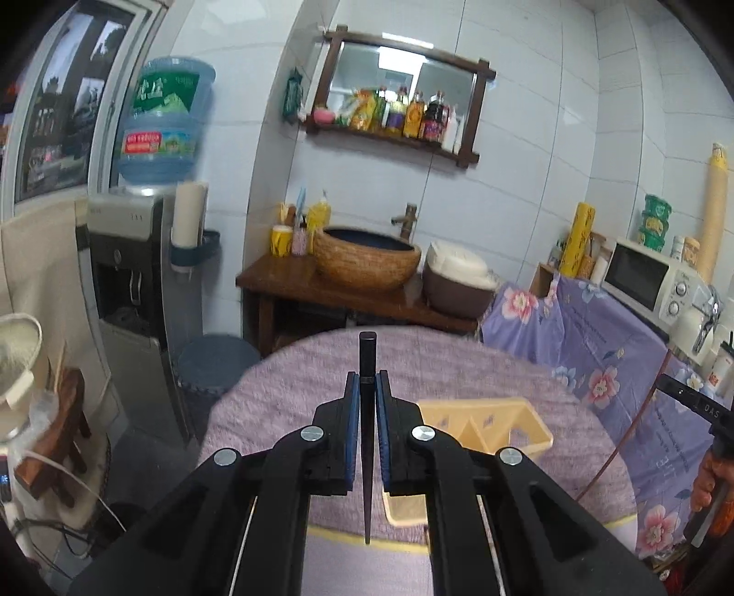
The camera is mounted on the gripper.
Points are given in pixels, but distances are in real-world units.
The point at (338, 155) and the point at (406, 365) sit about 0.939 m from each other.
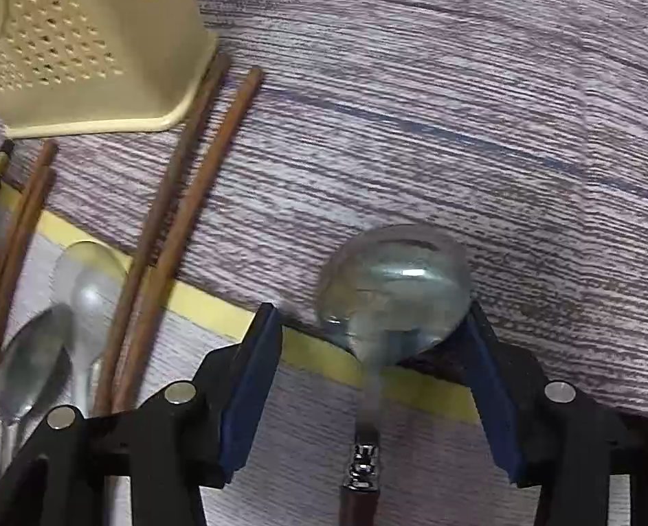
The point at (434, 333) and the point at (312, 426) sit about 0.048 m from each other.
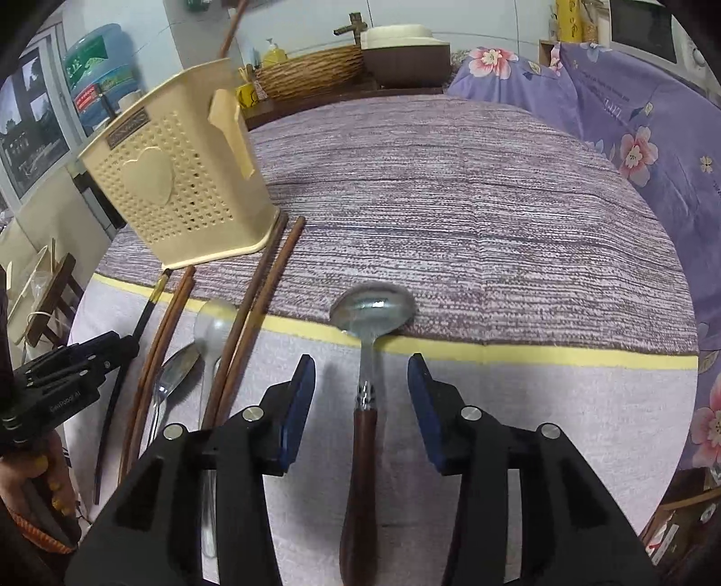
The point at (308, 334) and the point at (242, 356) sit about 0.042 m from each other.
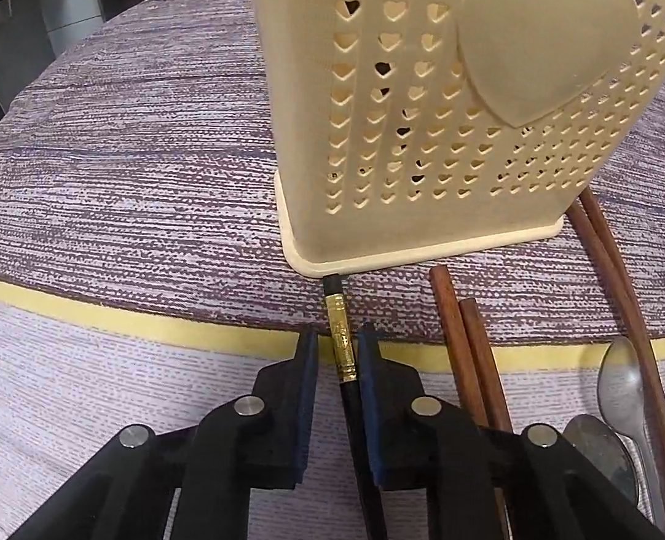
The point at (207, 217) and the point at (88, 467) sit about 0.119 m from each other.
